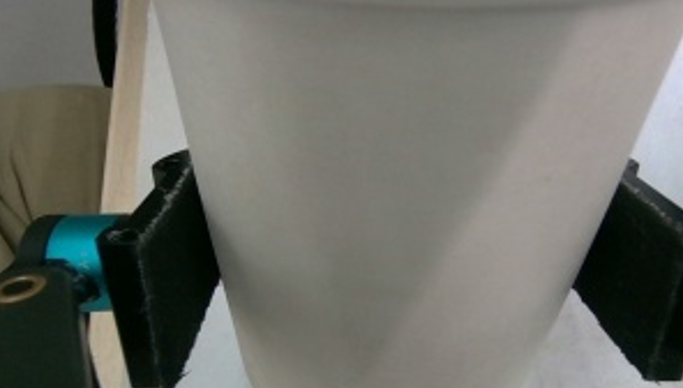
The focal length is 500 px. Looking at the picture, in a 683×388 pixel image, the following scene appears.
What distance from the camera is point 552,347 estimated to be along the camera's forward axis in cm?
18.3

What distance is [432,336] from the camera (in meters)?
0.07

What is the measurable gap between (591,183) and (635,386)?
15.3 centimetres

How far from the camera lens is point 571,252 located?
0.07m

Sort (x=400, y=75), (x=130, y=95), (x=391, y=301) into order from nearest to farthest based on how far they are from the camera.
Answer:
(x=400, y=75) < (x=391, y=301) < (x=130, y=95)

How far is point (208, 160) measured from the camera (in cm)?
6.9

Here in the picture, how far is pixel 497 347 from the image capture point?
7.8 cm

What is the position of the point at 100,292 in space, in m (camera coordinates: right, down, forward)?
(-0.035, 0.014, 0.073)

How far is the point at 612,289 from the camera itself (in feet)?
0.28

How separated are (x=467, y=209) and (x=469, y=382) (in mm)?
38

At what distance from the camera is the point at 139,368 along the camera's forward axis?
0.247ft

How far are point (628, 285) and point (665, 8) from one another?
4.8cm

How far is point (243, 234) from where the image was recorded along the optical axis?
7.1 centimetres

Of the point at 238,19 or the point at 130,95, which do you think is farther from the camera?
the point at 130,95

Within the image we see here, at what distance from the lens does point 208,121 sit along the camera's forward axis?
0.208 feet

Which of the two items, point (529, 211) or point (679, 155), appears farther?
point (679, 155)

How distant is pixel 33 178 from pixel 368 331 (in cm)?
29.3

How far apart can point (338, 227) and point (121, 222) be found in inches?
1.40

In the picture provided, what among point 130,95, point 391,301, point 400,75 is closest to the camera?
point 400,75

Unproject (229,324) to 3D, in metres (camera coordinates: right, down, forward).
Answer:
(-0.040, 0.046, 0.178)

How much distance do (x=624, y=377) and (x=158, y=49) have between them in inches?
9.60

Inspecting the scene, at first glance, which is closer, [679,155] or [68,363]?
[68,363]

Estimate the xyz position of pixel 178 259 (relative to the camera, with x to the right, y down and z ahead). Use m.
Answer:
(-0.026, 0.011, 0.080)
